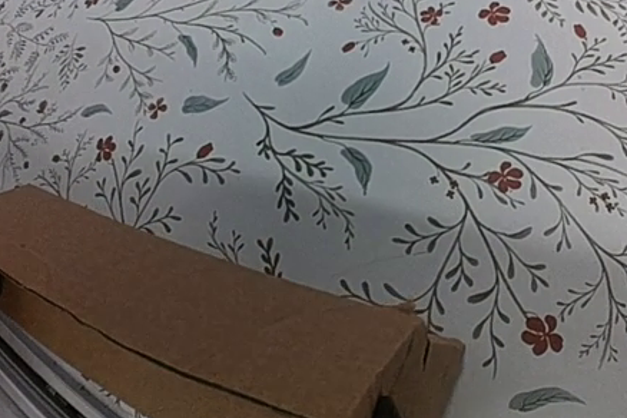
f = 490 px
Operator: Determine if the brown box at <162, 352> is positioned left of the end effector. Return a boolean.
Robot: True
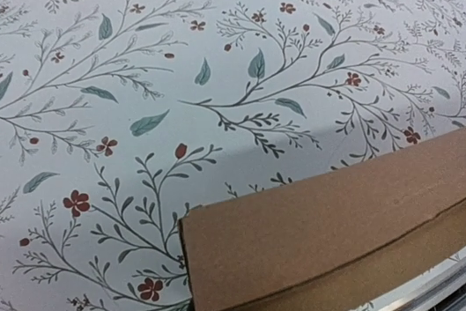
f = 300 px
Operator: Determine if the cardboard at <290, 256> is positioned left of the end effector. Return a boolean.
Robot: False
